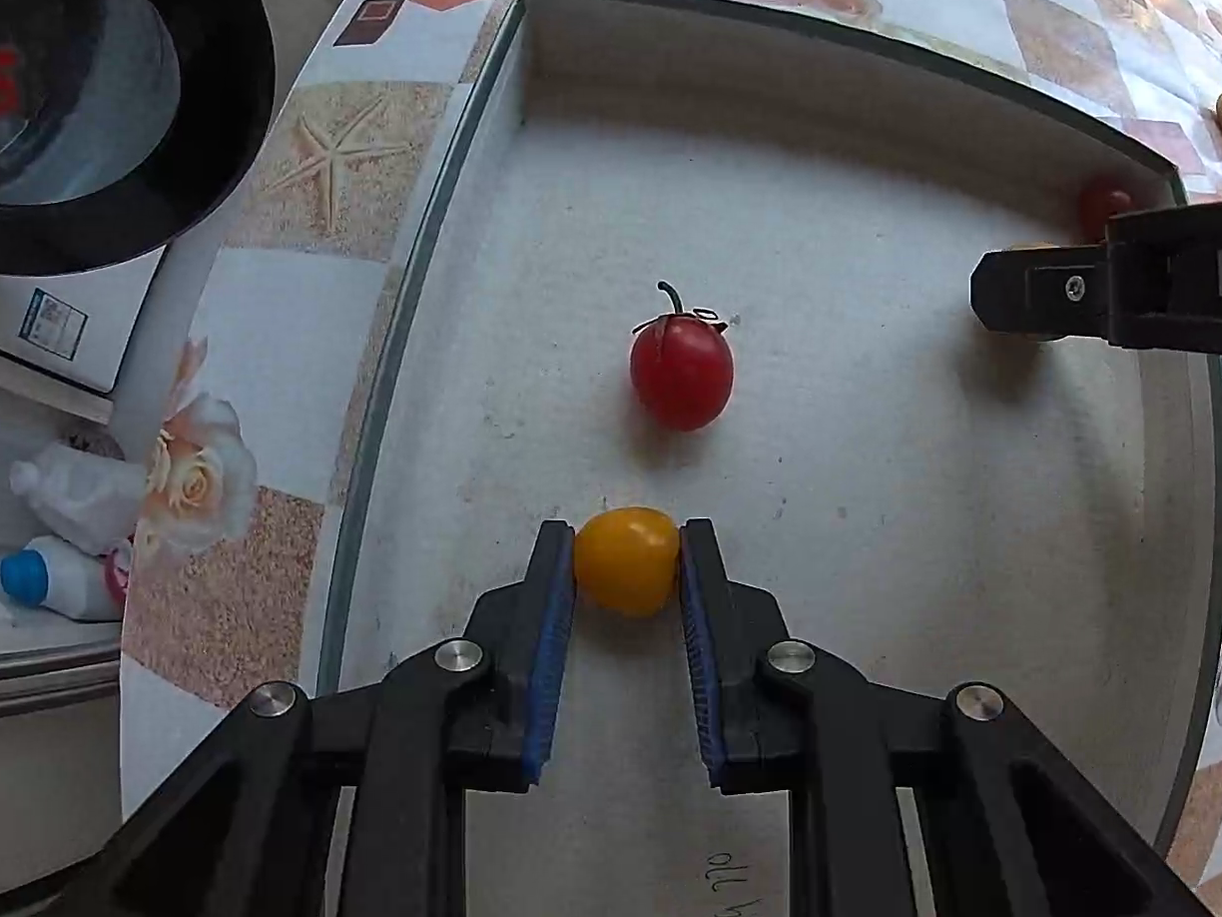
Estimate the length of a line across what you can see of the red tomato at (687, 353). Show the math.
Real size ≈ 2.5 cm
Edges: (655, 417), (708, 312)
Size in the image = sqrt((708 - 655)^2 + (417 - 312)^2) = 118 px
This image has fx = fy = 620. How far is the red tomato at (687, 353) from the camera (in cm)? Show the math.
Depth = focal length * real size / size in the image = 620 * 2.5 / 118 = 13.1 cm
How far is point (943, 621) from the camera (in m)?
0.13
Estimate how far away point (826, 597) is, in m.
0.13
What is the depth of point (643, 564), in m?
0.11
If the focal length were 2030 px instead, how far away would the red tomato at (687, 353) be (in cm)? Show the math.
Depth = focal length * real size / size in the image = 2030 * 2.5 / 118 = 43.0 cm
